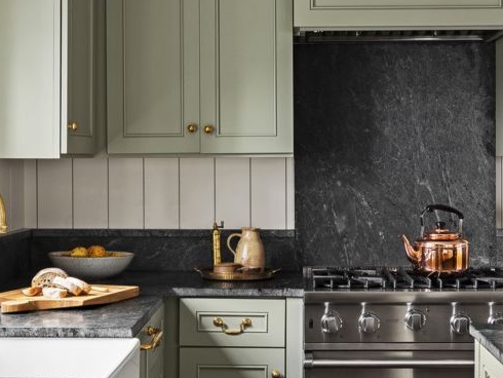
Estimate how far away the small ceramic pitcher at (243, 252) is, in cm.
428.9
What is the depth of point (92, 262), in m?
4.242
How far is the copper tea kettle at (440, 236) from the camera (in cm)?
411.7
